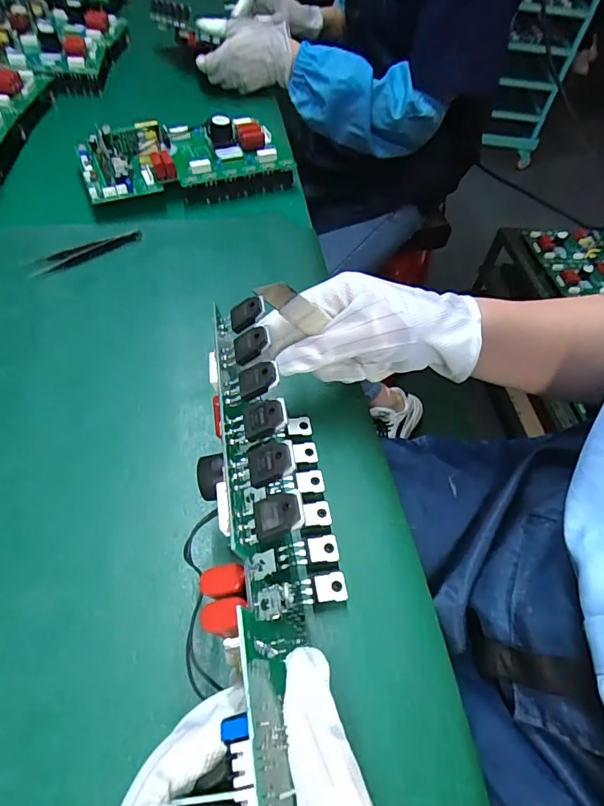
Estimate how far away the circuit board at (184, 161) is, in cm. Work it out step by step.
Edges: (82, 182), (291, 157)
True span across the line of sight ≈ 24.5 cm
Apparent span = √((291 - 82)² + (182 - 157)²) = 210 px
Focal length ≈ 470 px
Distance = focal length × true span / apparent span = 470 × 24.5 / 210 = 54.8 cm
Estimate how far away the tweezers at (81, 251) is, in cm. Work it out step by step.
Edges: (32, 270), (141, 234)
True span across the line of sight ≈ 11.1 cm
Apparent span = √((141 - 32)² + (270 - 234)²) = 115 px
Distance = focal length × true span / apparent span = 470 × 11.1 / 115 = 45.4 cm
